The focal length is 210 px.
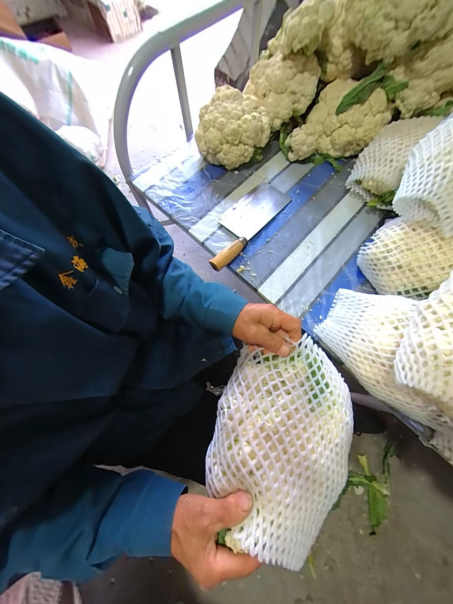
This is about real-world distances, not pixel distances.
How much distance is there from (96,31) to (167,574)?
2.573m

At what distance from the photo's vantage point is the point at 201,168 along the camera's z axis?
56.9 centimetres

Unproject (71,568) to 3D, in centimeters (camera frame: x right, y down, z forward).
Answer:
(-17.7, 30.3, 23.5)

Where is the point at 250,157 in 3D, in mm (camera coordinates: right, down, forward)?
(61, -371, 530)

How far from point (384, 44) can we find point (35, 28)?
2052 millimetres

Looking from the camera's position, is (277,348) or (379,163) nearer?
(277,348)

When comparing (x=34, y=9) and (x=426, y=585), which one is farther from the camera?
(x=34, y=9)

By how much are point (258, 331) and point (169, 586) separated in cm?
88.2

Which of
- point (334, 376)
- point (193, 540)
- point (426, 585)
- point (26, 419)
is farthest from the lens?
point (426, 585)

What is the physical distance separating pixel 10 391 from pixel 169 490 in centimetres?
24.3

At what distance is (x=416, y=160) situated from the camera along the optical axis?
34.9 cm

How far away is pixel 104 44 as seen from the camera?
4.103 feet

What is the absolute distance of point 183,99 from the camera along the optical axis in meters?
0.525

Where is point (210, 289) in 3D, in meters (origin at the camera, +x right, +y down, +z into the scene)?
(-0.027, -0.021, 0.337)

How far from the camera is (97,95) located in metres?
0.994

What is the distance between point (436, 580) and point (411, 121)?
1.253 metres

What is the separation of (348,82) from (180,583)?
1.426 m

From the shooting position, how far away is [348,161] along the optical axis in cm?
55.7

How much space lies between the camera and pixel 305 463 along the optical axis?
251 millimetres

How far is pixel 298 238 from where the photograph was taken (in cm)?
49.5

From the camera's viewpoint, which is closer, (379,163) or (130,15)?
(379,163)

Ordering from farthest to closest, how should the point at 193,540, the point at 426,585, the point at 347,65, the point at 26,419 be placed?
the point at 426,585 > the point at 347,65 > the point at 193,540 > the point at 26,419

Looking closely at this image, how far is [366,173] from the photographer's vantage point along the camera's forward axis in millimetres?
465
